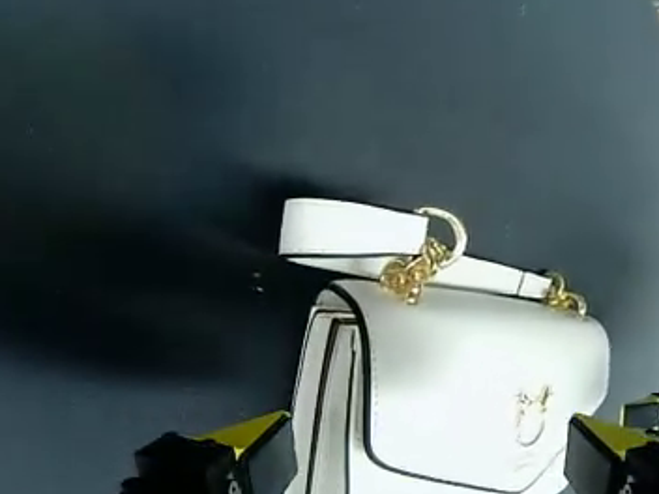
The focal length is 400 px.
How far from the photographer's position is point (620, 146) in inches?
10.85

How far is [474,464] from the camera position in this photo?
153mm

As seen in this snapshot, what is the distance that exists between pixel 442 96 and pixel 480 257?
0.093m

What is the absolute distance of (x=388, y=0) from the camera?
0.543 feet

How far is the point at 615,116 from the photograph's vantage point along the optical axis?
0.267m

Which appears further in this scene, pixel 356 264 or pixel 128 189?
pixel 356 264

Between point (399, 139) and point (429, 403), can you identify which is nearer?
point (429, 403)

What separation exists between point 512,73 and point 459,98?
5.0cm

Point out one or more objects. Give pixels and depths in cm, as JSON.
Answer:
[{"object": "gold clasp", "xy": [534, 406], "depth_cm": 17.4}, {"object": "short white strap", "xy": [375, 232], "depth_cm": 14.0}]

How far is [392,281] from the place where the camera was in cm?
16.4

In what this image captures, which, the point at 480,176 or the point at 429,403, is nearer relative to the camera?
the point at 429,403

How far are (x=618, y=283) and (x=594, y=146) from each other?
146 millimetres

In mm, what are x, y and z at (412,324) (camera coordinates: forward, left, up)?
(152, -33, -31)

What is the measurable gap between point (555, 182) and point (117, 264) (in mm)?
258

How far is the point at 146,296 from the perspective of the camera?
142mm

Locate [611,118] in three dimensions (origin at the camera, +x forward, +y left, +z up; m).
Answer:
(0.263, -0.230, 0.118)

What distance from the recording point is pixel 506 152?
0.211 m

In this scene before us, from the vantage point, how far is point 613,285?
30.0 centimetres
